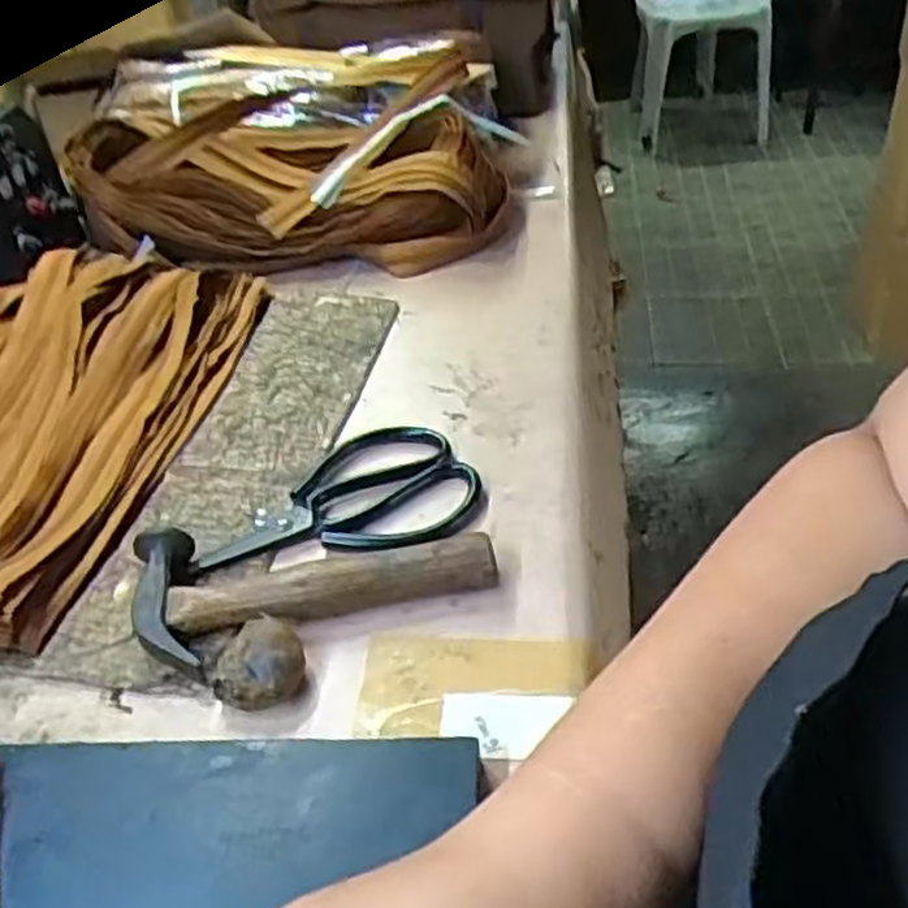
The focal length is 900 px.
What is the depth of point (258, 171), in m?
0.802
